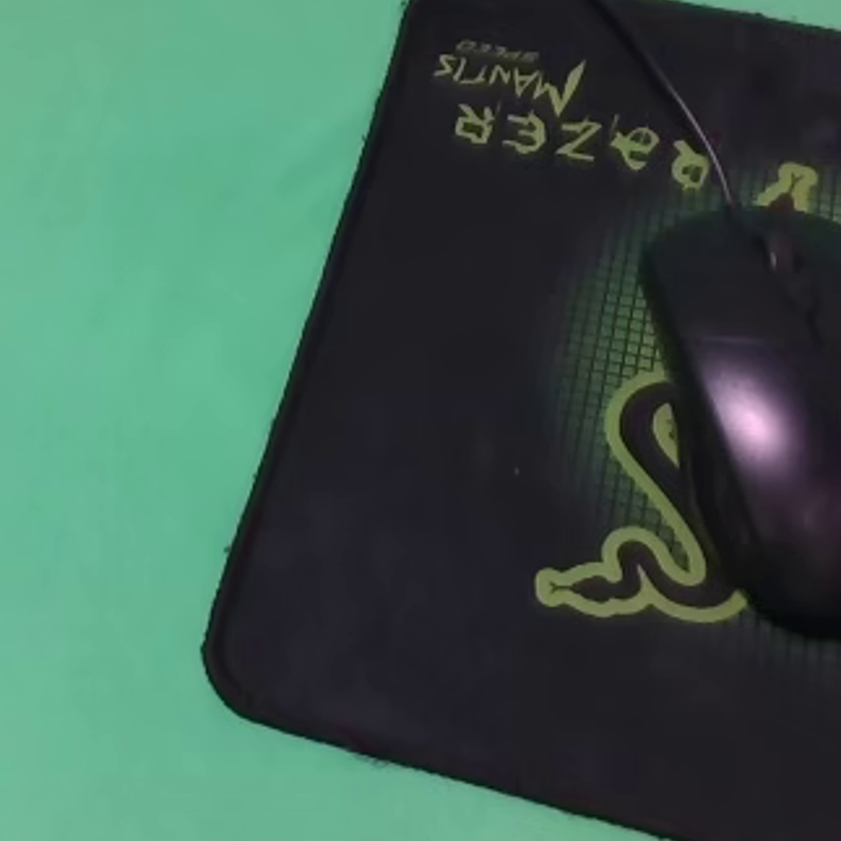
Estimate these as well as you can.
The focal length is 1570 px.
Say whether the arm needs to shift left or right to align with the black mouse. My answer: right.
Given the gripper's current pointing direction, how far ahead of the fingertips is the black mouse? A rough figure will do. Roughly 25cm ahead of the tips.
